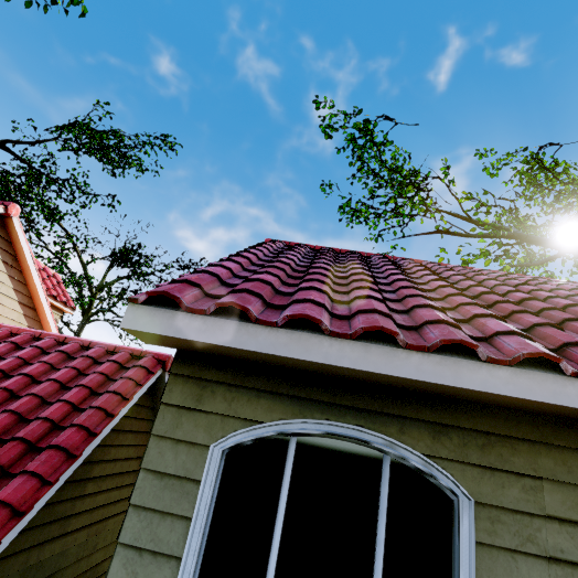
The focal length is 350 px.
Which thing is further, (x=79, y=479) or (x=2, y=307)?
(x=2, y=307)

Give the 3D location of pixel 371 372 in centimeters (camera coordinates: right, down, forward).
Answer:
(59, 60, 250)

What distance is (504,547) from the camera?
243 centimetres

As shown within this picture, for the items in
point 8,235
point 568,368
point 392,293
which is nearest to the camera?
point 568,368

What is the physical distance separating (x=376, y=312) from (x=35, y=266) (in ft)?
33.9

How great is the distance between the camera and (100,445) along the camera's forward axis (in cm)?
584

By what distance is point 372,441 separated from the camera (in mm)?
2721

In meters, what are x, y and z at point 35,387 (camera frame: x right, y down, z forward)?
(-4.30, 1.69, 5.94)

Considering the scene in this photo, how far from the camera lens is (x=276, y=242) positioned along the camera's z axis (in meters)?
7.24

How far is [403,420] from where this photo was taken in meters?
2.79

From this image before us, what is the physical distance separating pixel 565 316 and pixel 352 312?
7.97 feet

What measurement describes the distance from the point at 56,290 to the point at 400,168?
14.1 metres

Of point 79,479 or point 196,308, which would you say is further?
point 79,479

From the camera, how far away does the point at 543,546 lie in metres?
2.41

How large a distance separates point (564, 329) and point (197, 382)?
140 inches

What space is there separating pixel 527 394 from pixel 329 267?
2.87 metres

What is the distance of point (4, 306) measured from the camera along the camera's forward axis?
366 inches

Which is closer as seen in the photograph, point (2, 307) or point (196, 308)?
point (196, 308)

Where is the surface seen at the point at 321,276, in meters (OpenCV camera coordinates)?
(0.39, -0.14, 4.17)

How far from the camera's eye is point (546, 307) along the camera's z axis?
157 inches

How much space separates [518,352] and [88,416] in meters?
5.68

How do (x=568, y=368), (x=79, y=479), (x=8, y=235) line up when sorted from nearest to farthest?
(x=568, y=368) < (x=79, y=479) < (x=8, y=235)

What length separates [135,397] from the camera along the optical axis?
20.1 ft
